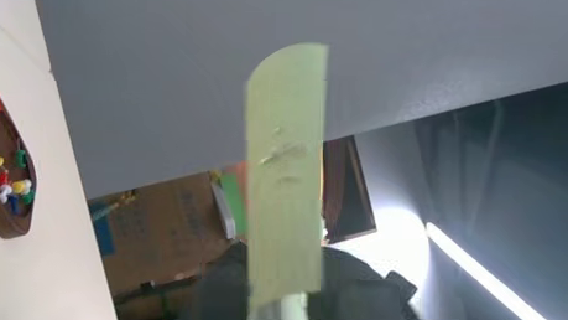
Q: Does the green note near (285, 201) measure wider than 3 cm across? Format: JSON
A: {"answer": false}
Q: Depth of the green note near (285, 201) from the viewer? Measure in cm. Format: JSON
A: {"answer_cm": 8}
